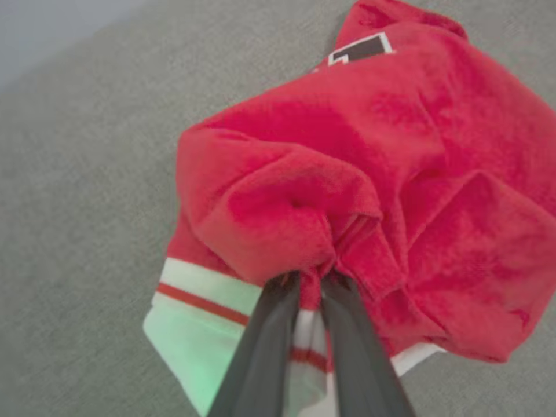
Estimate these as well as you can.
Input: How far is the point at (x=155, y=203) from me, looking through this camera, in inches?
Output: 7.5
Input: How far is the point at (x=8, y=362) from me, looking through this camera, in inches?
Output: 7.1
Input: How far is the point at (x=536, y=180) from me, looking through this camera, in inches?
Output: 4.9
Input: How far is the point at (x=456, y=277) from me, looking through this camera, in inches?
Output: 4.8
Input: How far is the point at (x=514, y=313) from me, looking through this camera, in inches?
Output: 4.9
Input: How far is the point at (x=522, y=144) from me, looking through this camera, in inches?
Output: 5.0
